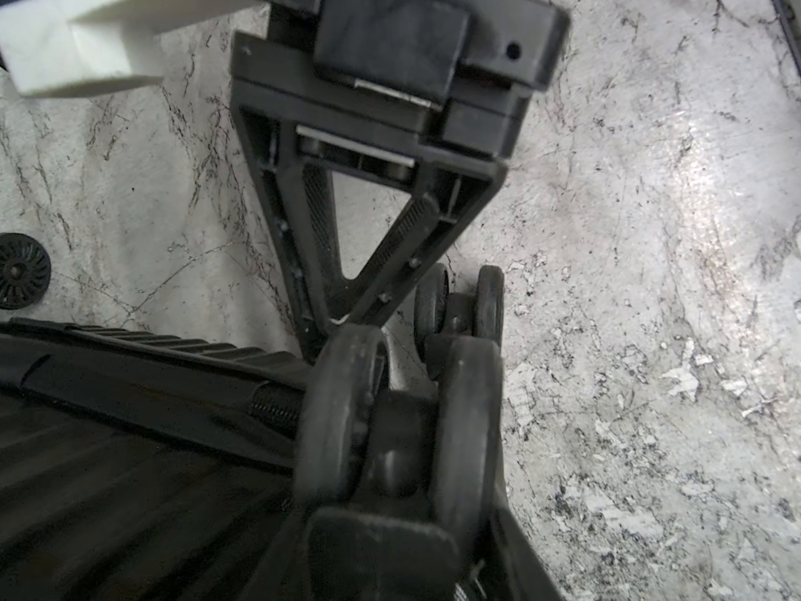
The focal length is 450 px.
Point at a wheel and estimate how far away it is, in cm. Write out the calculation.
Pixel: (352, 371)
Edges: (302, 405), (367, 426)
Apparent span = √((367 - 302)² + (426 - 405)²) = 68 px
Real span ≈ 1.4 cm
Distance = focal length × real span / apparent span = 450 × 1.4 / 68 = 9.3 cm
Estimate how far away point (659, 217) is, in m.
0.243
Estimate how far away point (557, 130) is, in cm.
25.5
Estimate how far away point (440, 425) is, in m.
0.086
